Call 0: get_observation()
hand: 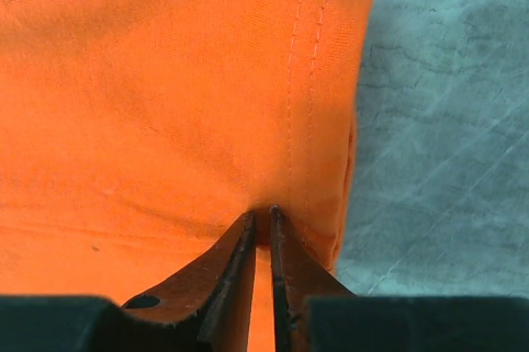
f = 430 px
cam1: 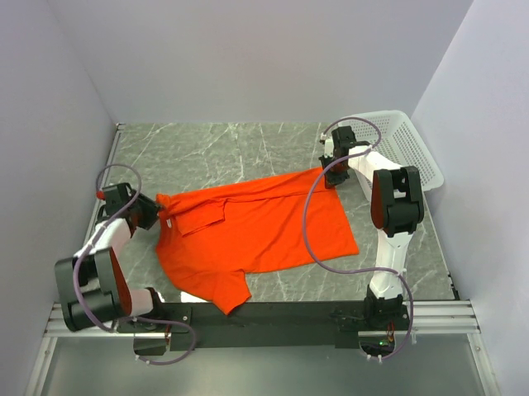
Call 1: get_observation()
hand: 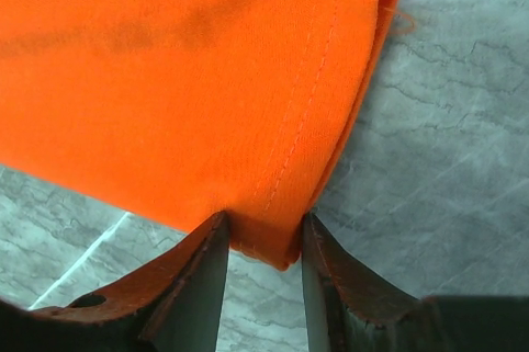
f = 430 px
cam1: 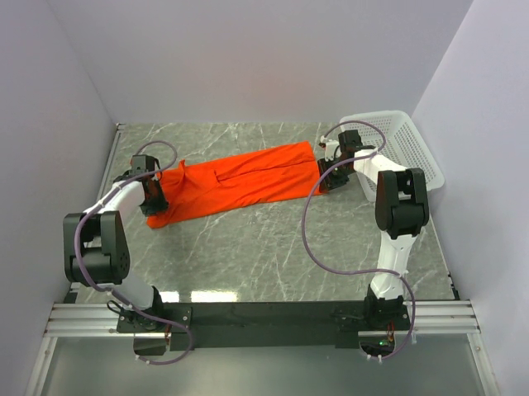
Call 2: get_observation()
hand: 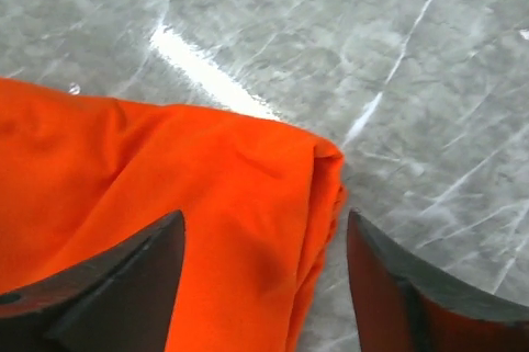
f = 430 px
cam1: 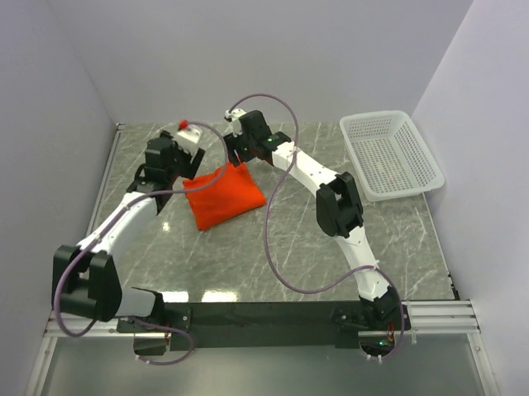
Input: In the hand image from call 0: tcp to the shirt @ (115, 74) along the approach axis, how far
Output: 2.2 cm
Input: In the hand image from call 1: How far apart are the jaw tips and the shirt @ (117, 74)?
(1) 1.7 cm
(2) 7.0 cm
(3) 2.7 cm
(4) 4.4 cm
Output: 2
